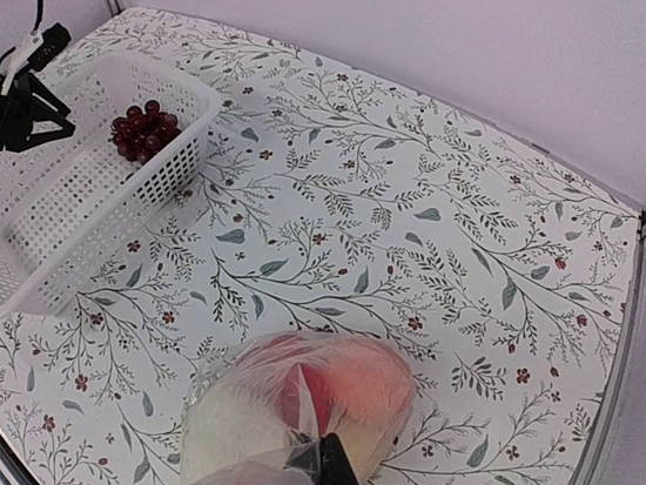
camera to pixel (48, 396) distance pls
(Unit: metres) Approximately 0.340m.
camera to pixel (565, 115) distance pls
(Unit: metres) Approximately 0.470m.
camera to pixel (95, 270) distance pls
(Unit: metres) Approximately 0.416m.
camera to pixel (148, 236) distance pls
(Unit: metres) Approximately 0.442m.
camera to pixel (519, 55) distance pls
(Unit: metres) Approximately 0.446m.
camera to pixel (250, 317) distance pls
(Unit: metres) Approximately 0.393m.
